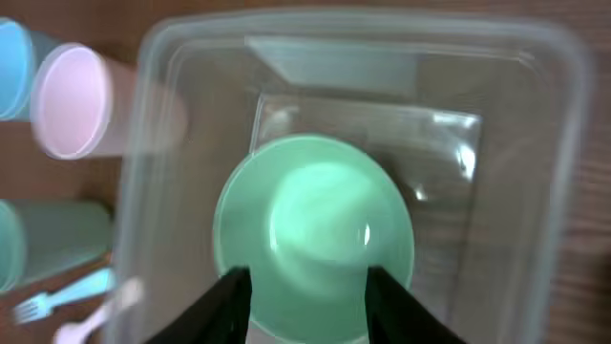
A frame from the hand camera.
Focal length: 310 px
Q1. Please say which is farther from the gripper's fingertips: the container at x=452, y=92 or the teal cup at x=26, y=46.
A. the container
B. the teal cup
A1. B

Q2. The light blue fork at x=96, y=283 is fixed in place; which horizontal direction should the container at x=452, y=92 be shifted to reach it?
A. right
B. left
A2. B

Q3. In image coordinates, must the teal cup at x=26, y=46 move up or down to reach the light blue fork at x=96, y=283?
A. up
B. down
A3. B

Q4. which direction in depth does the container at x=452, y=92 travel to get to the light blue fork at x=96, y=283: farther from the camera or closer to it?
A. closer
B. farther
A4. B

